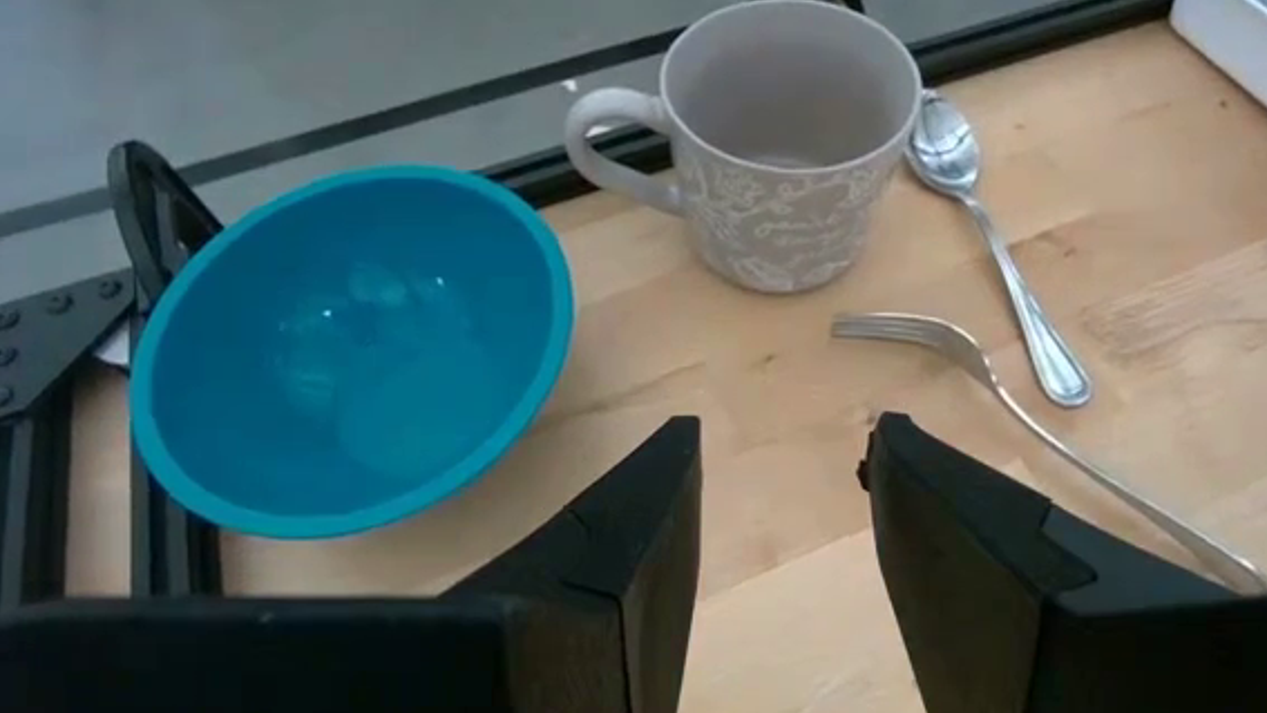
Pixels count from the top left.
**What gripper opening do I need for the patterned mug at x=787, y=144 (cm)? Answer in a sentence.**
The estimated width of the patterned mug at x=787, y=144 is 10.5cm.

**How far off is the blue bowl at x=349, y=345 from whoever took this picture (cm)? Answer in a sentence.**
Looking through the camera, the blue bowl at x=349, y=345 is about 30.6cm away.

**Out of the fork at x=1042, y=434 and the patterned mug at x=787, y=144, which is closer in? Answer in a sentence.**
Of the fork at x=1042, y=434 and the patterned mug at x=787, y=144, the lower depth value goes to the fork.

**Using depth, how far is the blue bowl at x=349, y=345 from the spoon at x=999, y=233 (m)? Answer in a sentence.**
Taking depth into account, the blue bowl at x=349, y=345 and the spoon at x=999, y=233 are 0.307m apart.

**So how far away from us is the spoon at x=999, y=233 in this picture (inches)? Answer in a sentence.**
In camera coordinates, the spoon at x=999, y=233 has a depth of 14.2in.

